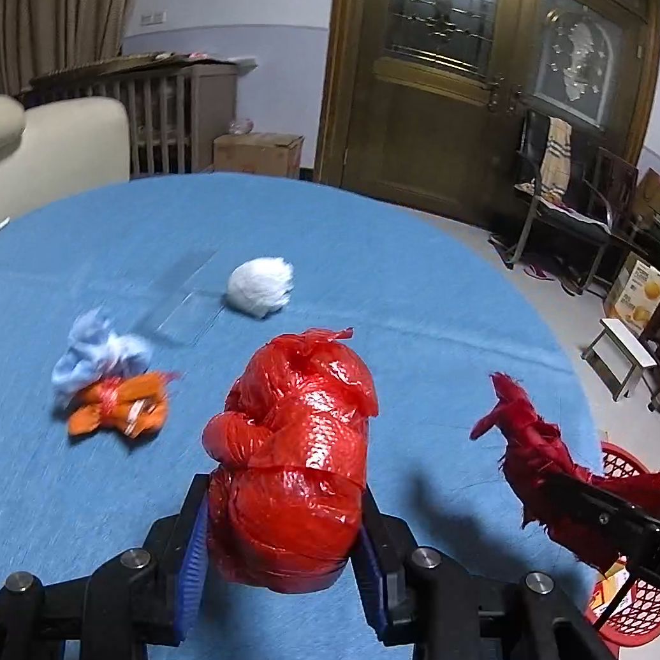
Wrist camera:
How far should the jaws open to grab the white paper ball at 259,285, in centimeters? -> 6.0 centimeters.
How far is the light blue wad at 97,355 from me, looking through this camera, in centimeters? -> 23.4 centimeters.
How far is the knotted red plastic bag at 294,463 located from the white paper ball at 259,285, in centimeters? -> 26.3 centimeters.
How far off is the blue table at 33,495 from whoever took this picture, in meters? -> 0.214 meters.
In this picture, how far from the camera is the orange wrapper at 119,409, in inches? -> 9.6 inches.
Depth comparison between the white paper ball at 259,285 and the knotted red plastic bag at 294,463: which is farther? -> The white paper ball.
